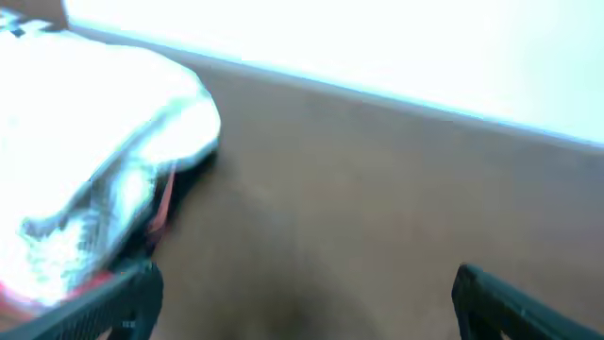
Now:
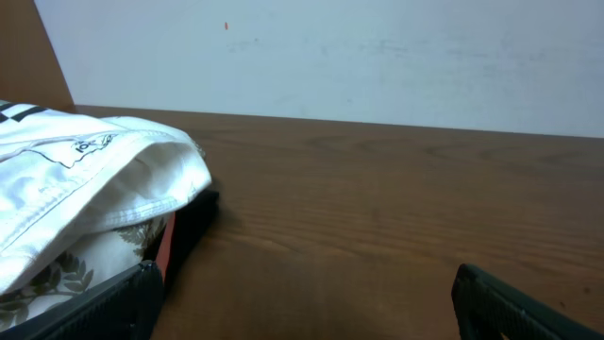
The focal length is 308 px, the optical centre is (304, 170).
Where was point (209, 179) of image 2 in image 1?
[216, 133]
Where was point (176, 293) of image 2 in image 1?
[173, 226]
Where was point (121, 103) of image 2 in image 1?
[123, 32]
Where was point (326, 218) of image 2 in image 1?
[313, 179]
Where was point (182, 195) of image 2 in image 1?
[191, 144]
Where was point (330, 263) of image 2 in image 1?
[311, 220]
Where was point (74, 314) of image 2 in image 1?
on the gripper
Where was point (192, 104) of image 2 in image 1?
[196, 45]
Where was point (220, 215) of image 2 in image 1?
[217, 163]
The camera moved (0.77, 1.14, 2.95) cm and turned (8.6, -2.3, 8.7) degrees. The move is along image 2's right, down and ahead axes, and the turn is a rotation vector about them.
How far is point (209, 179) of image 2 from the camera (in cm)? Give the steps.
In image 1: (216, 133)
Lens distortion: small
Corrected for the turn = (216, 133) rotated by (-8.6, 2.3, -8.7) degrees = (228, 192)
Shift in x = 228 − 209 = 19 px
Pixels from centre = 228 − 304 = -76 px
Depth = (focal length × move right − pixels from centre × move ahead) ÷ shift = (308 × 0.77 − (-76) × 2.95) ÷ 19 = (237.16 − (-224.2)) ÷ 19 = 461.36 ÷ 19 = 24.3 cm
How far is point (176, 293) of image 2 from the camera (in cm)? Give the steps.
In image 1: (173, 226)
Lens distortion: small
Corrected for the turn = (173, 226) rotated by (-8.6, 2.3, -8.7) degrees = (196, 293)
Shift in x = 196 − 176 = 20 px
Pixels from centre = 196 − 304 = -108 px
Depth = (focal length × move right − pixels from centre × move ahead) ÷ shift = (308 × 0.77 − (-108) × 2.95) ÷ 20 = (237.16 − (-318.6)) ÷ 20 = 555.76 ÷ 20 = 27.8 cm
